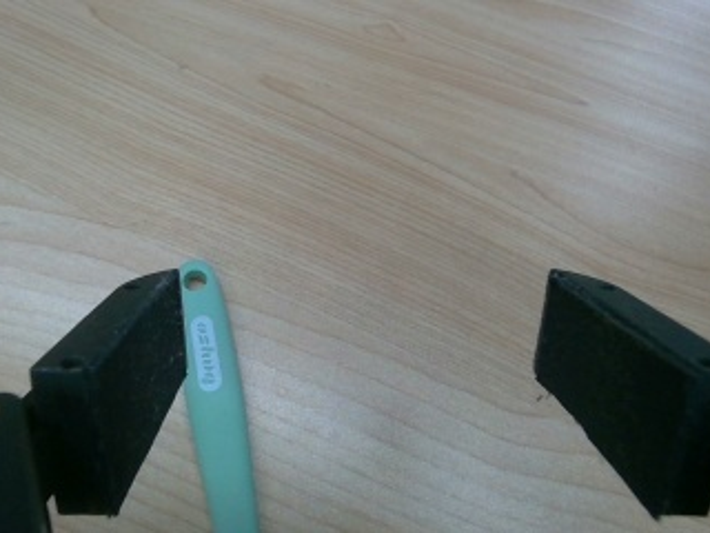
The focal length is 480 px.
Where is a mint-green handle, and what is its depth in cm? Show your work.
Location: (218, 400)
Edge pixels: (188, 401), (243, 393)
Apparent size = sqrt((243 - 188)^2 + (401 - 393)^2) = 56 px
Physical size ≈ 1.7 cm
Distance = focal length * physical size / apparent size = 480 * 1.7 / 56 = 14.6 cm
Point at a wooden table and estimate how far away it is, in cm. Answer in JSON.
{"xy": [429, 143], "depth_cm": 20.9}
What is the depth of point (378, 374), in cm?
16.2
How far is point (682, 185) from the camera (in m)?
0.212
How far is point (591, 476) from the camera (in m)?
0.154
